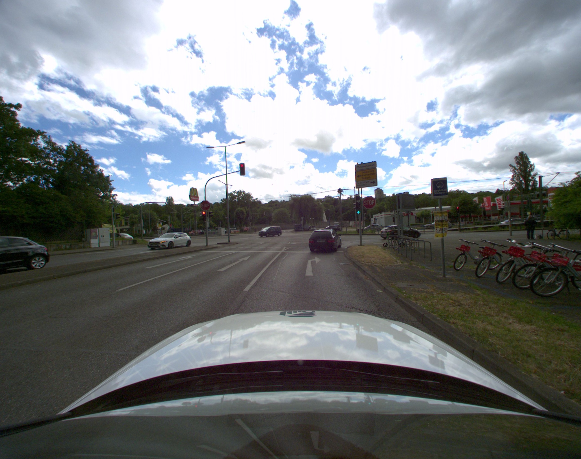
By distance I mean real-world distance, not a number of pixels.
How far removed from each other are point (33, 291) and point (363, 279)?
8.76 metres

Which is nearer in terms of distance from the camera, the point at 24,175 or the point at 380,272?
the point at 380,272

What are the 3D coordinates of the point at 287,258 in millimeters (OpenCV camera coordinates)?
(-416, 1601, 11822)

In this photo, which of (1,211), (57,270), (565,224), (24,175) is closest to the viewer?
(57,270)

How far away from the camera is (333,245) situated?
13364 millimetres

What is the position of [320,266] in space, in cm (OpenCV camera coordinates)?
(109, 155, 901)

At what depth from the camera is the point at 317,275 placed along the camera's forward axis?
23.8 ft

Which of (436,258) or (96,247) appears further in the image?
(96,247)

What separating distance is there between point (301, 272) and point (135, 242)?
990 inches

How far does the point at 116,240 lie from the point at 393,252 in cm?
2662

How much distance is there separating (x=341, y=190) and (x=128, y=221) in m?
75.8

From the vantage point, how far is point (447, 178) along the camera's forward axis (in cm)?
670

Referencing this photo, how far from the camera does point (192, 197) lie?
69.0 m

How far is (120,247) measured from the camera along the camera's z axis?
21.2 metres

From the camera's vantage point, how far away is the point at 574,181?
1675 centimetres

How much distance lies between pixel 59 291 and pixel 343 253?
38.1ft

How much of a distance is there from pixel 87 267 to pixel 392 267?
11782mm

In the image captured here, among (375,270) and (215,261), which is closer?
(375,270)

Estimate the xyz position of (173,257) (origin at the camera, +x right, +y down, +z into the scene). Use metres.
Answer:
(-6.99, 1.68, 12.51)

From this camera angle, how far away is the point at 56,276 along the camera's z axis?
7047 mm

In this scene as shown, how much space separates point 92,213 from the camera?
70.5ft

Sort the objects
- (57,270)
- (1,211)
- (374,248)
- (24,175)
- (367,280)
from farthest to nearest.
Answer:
(24,175)
(1,211)
(374,248)
(57,270)
(367,280)

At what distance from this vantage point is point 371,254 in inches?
455
